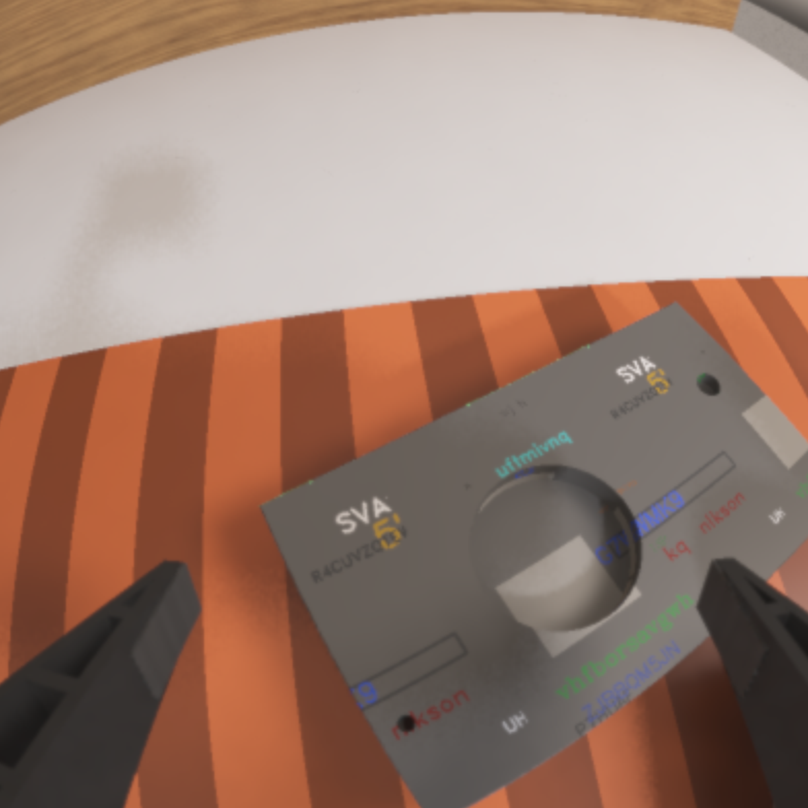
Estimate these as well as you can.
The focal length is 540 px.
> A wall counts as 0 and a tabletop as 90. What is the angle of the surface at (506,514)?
Roughly 90 degrees.
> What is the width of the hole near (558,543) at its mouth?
Roughly 4.5 centimeters.
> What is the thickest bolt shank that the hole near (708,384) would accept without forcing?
Roughly 0.9 centimeters.
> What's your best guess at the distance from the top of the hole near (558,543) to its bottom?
Roughly 0.9 centimeters.
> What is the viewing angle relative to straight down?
Roughly 34 degrees.
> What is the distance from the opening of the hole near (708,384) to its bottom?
Roughly 0.5 centimeters.
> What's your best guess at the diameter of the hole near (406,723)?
Roughly 0.4 centimeters.
